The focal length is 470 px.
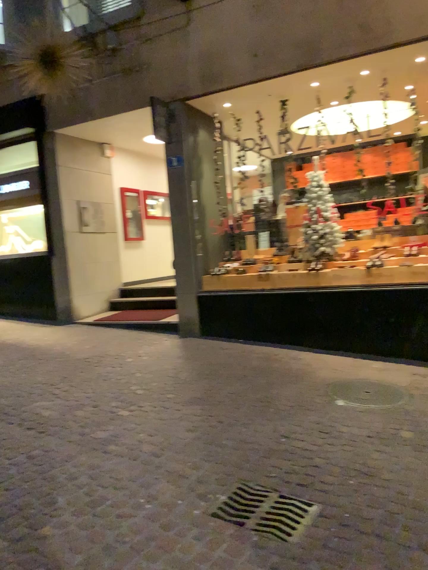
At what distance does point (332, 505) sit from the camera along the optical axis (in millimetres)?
2494

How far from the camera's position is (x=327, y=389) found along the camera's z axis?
13.9 feet

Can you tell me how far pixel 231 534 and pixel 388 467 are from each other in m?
1.13

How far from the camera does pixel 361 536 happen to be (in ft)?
7.38

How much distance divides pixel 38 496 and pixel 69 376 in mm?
2131

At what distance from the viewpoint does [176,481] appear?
2.74m

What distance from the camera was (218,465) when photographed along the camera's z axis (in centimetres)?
292

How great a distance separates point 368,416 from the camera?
3.62 meters

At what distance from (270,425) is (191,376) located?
4.39 ft

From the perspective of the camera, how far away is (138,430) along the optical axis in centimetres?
342

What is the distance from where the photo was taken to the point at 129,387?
14.2 feet

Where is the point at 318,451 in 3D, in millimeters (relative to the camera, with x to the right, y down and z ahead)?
(685, 1124, 3062)

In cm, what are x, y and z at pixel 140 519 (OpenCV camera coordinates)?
(-36, 120, 237)

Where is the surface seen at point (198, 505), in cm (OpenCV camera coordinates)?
(-8, 120, 251)

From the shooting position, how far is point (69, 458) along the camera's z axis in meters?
2.99
